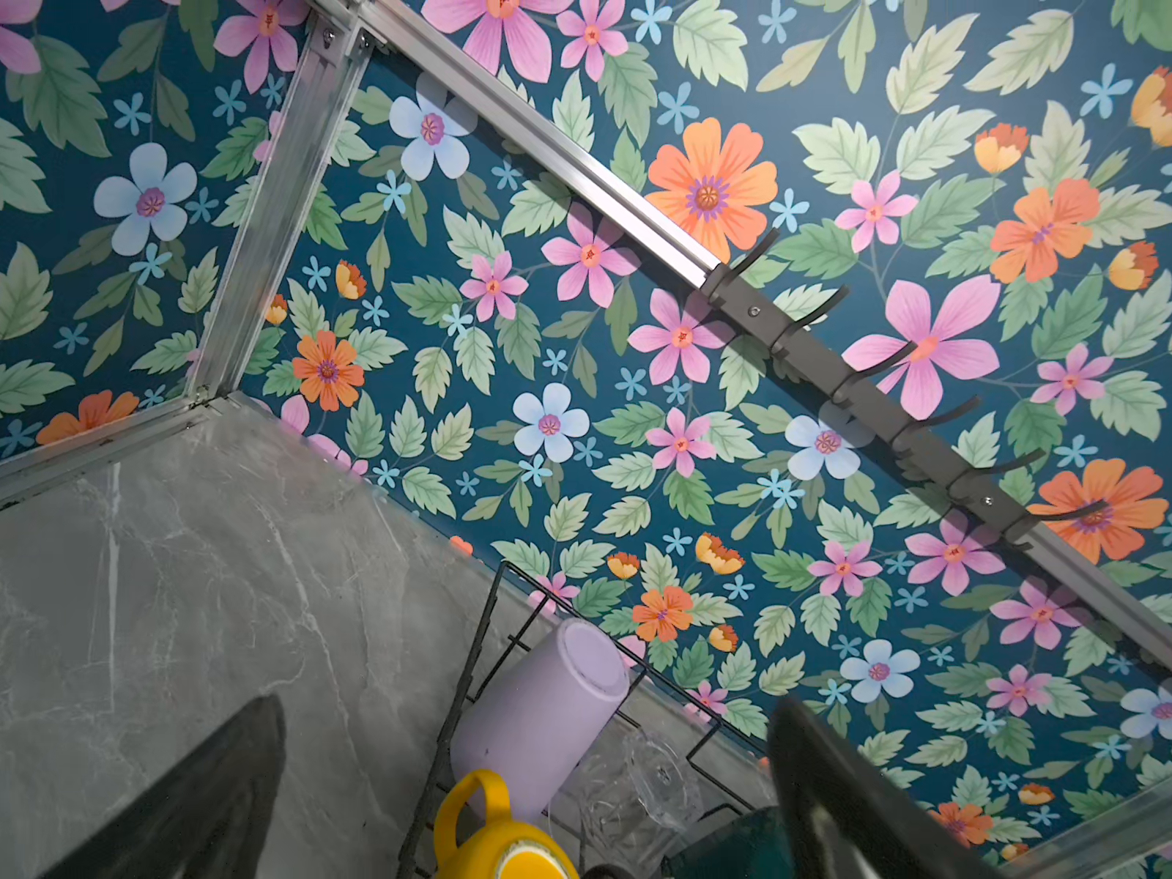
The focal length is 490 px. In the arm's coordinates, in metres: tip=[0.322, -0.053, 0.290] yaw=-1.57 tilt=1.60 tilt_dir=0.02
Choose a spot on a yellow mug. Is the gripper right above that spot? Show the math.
Yellow mug: pixel (509, 851)
Spot straight below the gripper: below the picture
Gap right in the picture ≈ 0.098 m
Gap up in the picture ≈ 0.077 m
Picture right, in the arm's axes = (cos(yaw), sin(yaw)) = (cos(-1.57), sin(-1.57)) = (0.001, -1.000)
Picture up, in the arm's axes = (-sin(yaw), cos(yaw)) = (1.000, 0.001)
Move = gap right × picture right + gap up × picture up = 0.098 × (0.001, -1.000) + 0.077 × (1.000, 0.001) = (0.077, -0.098) m
New position = tip + move = (0.322, -0.053) + (0.077, -0.098) = (0.399, -0.151) m
Length of the move = √(0.077² + (-0.098)²) = 0.125 m
Lined up (within 0.02 m)? 0.125 ≥ 0.02, so no
